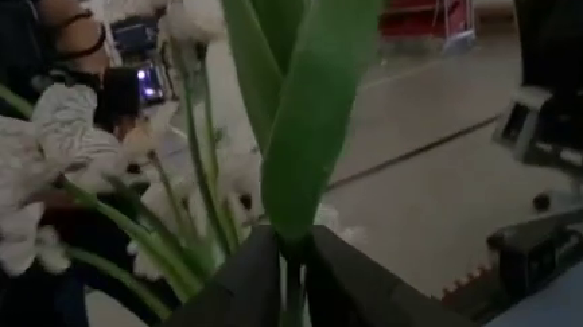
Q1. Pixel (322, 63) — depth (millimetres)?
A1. 93 millimetres.

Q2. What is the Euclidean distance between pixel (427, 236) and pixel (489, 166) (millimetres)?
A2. 725 millimetres.

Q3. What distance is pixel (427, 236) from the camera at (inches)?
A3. 76 inches.

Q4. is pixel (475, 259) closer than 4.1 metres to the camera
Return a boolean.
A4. True

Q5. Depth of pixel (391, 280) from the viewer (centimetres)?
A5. 8 centimetres.

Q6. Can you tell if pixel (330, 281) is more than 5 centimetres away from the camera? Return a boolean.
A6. True

